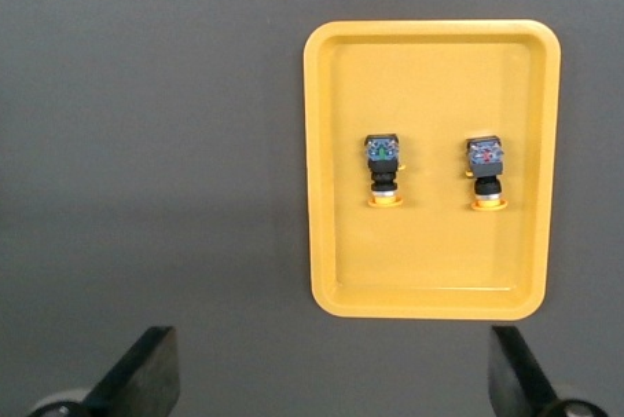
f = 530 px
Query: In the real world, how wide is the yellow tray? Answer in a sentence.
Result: From the image, the width of the yellow tray is estimated at 261 mm.
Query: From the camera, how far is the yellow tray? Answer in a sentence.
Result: The estimated depth of the yellow tray from the camera is 581 mm.
